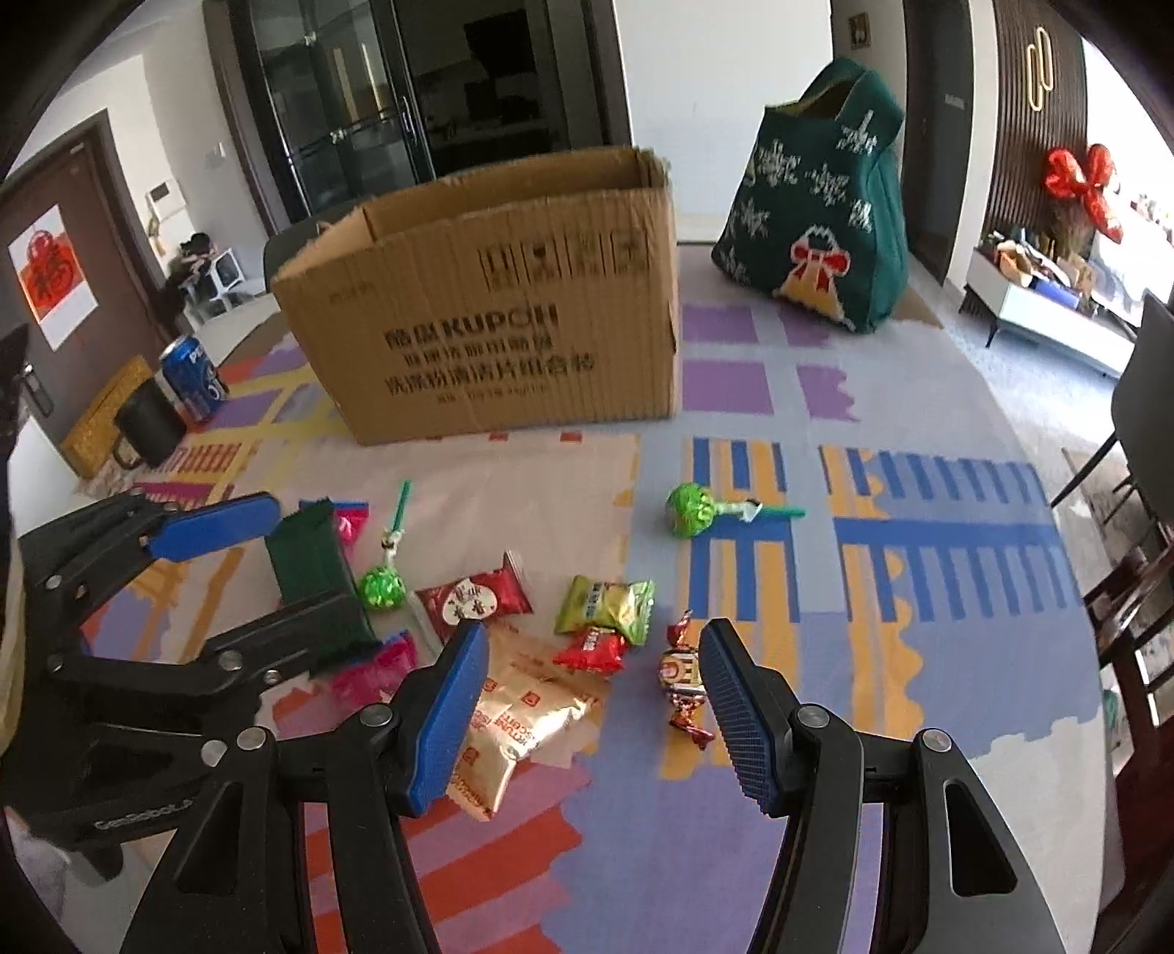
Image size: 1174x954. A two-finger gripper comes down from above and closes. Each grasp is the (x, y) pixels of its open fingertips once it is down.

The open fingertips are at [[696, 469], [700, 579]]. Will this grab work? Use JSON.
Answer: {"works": true}

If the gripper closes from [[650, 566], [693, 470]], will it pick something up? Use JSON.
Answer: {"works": true}

